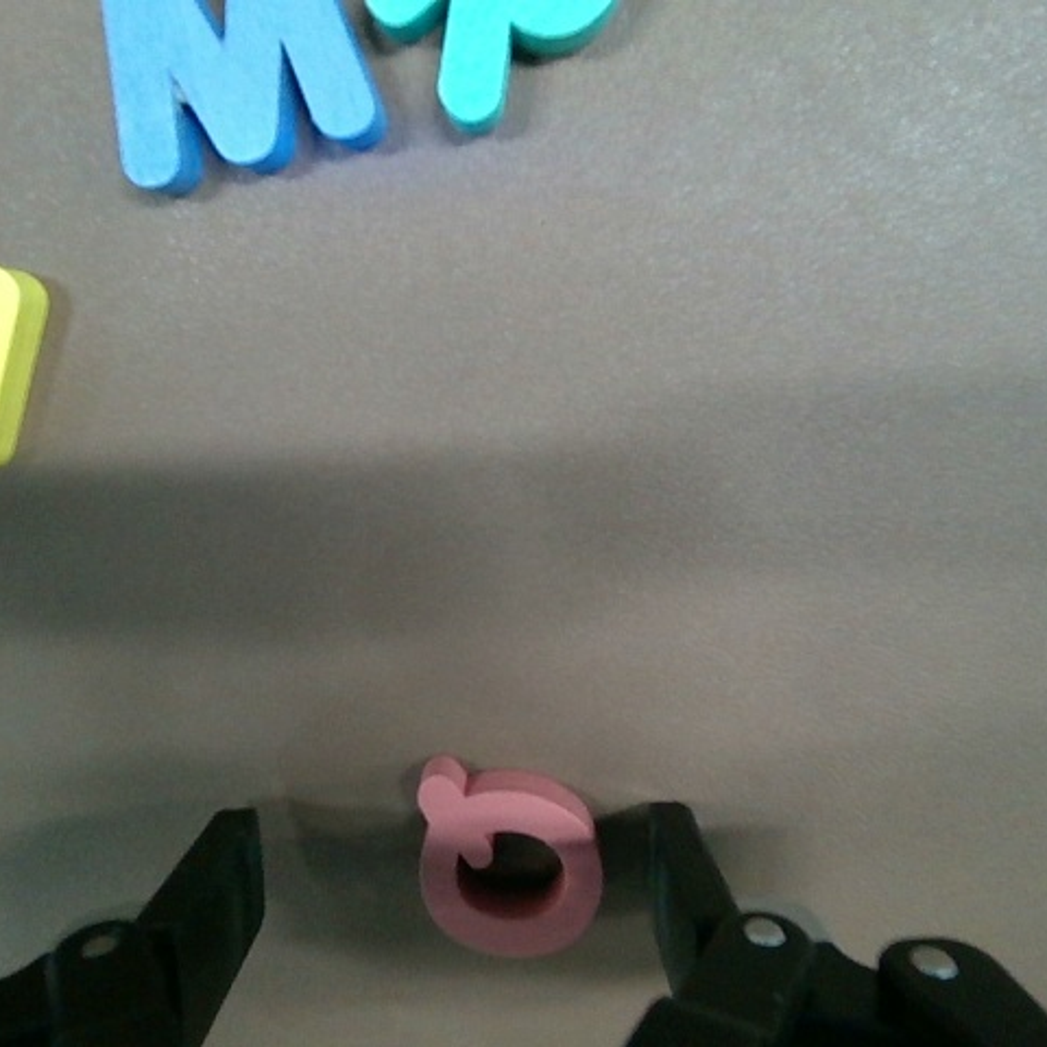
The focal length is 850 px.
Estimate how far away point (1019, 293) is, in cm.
12.3
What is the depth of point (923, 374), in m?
0.127
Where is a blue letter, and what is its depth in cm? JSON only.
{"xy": [234, 75], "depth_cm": 11.8}
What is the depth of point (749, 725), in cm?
14.1
